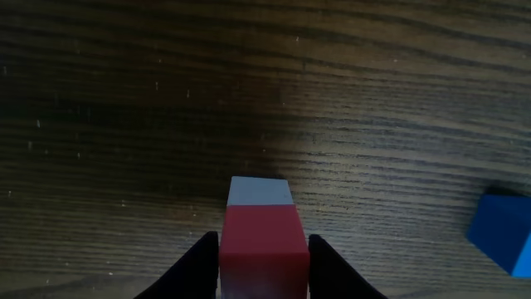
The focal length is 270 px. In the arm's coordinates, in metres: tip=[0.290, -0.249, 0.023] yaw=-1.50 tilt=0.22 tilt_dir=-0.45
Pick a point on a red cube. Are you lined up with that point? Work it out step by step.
Red cube: pixel (259, 228)
Where the gripper would land: (260, 249)
Gap right in the image ≈ 0.000 m
Gap up in the image ≈ 0.011 m
Image right, in the arm's axes = (cos(yaw), sin(yaw)) = (cos(-1.50), sin(-1.50)) = (0.071, -0.997)
Image up, in the arm's axes = (-sin(yaw), cos(yaw)) = (0.997, 0.071)
Move = gap right × image right + gap up × image up = 0.000 × (0.071, -0.997) + 0.011 × (0.997, 0.071) = (0.011, 0.001) m
Goal = tip + move = (0.290, -0.249) + (0.011, 0.001) = (0.301, -0.248) m
Length of the move = √(0.011² + 0.001²) = 0.011 m
Lined up (within 0.02 m)? 0.011 < 0.02, so yes
